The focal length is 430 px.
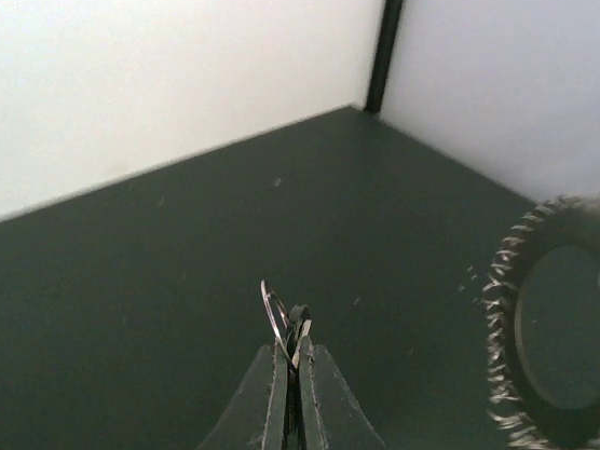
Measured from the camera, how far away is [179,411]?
38.5 centimetres

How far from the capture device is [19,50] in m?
0.470

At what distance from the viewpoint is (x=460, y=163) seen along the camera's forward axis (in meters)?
0.750

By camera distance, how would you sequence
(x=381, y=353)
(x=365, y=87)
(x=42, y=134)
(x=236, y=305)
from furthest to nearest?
1. (x=365, y=87)
2. (x=42, y=134)
3. (x=236, y=305)
4. (x=381, y=353)

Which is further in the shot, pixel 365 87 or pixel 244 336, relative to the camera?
pixel 365 87

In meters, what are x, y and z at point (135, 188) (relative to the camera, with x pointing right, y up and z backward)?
(-0.247, 0.055, -0.630)

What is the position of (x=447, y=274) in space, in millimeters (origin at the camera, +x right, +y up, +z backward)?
(187, -63, -543)

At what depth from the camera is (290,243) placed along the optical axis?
565mm

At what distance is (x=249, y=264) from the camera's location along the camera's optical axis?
530 mm

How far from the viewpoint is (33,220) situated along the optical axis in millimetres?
560

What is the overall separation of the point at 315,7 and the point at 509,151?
1.368 ft

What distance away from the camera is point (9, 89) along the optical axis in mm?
483

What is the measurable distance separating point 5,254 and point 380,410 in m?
0.473

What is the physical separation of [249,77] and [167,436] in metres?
0.542

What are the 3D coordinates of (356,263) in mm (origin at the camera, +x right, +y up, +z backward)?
(72, -49, -544)

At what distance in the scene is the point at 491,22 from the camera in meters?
0.684

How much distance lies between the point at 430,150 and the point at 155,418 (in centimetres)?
62.4

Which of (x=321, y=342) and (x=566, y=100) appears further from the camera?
(x=566, y=100)

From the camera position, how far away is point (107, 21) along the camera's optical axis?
0.511 meters

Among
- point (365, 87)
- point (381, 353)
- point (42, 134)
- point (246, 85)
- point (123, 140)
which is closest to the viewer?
point (381, 353)

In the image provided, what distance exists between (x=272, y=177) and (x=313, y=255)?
180 mm

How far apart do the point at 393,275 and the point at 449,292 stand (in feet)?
0.228

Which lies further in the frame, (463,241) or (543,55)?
(543,55)
